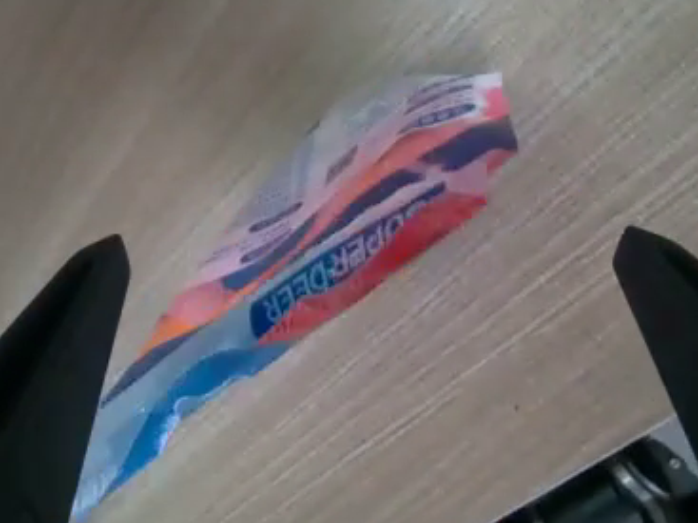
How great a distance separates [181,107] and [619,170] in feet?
0.652

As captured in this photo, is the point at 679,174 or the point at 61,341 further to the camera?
the point at 679,174

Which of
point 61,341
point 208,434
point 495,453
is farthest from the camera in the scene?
point 208,434

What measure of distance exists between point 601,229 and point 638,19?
0.256 feet

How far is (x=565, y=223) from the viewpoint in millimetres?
257

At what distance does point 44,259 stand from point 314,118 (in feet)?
0.622

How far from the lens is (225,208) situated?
0.307m

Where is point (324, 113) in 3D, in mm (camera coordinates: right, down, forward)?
(-11, -66, 279)

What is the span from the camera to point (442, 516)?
0.996ft

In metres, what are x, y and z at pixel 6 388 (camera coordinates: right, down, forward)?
(-0.046, 0.017, 0.080)

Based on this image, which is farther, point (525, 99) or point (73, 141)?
point (73, 141)

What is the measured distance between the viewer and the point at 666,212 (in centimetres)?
24.5

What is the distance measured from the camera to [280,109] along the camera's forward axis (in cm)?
28.6

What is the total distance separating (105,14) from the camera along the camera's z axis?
1.003 ft

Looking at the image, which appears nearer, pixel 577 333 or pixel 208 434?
pixel 577 333

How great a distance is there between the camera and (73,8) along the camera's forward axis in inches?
12.26

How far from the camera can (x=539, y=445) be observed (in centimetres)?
28.1

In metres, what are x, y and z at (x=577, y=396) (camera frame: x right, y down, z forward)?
(0.098, 0.058, 0.271)

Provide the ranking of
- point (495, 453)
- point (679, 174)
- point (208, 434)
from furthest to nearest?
1. point (208, 434)
2. point (495, 453)
3. point (679, 174)

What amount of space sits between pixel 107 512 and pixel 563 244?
1.049 ft

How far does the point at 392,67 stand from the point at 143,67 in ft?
0.416

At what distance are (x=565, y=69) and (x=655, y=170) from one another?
5.1 centimetres

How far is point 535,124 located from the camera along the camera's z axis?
0.253 meters
